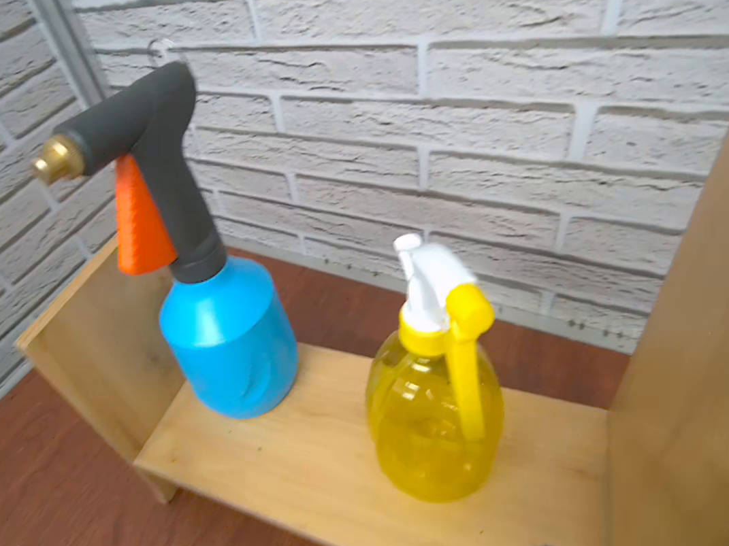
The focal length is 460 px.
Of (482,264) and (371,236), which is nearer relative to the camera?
(482,264)

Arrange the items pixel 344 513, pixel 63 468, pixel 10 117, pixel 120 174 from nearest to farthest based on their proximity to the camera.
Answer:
pixel 120 174, pixel 344 513, pixel 63 468, pixel 10 117

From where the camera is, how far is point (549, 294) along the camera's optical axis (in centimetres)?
52.1

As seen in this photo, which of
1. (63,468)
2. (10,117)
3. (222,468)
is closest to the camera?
(222,468)

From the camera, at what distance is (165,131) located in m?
0.260

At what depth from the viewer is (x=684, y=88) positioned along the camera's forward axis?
1.208 feet

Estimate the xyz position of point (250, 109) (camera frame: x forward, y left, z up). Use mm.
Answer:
(550, 139, 179)

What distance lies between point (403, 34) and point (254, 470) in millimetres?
366

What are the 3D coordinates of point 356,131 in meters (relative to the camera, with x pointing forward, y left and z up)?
(0.503, 0.013, 0.138)

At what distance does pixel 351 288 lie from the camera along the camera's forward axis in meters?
0.590

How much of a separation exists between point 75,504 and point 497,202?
510mm

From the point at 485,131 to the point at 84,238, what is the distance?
0.593 metres

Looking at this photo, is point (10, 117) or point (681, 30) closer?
point (681, 30)

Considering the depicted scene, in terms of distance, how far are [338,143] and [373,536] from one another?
0.374m

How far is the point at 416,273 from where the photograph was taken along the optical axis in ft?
0.755

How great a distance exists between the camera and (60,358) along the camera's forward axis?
282mm

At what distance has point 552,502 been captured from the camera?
1.017 ft

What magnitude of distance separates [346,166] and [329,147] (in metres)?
0.028

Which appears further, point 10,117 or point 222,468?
point 10,117

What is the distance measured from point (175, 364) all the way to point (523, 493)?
0.297m

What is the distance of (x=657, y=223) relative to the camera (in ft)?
1.409

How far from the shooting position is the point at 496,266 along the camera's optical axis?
53.1 centimetres

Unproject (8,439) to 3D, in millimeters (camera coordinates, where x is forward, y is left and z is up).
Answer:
(474, 416, -181)
